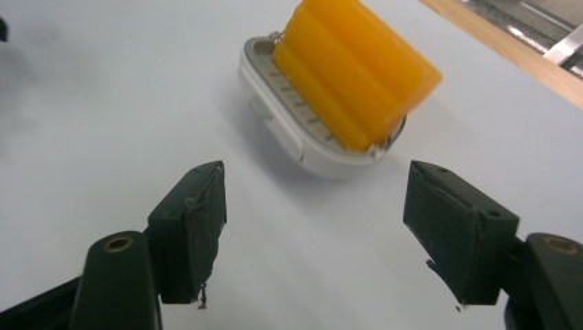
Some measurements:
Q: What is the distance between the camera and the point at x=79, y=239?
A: 21.0 cm.
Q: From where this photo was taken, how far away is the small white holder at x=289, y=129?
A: 19.7 cm.
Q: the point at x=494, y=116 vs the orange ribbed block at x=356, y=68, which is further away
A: The point at x=494, y=116.
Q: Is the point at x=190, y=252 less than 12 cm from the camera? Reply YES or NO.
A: YES.
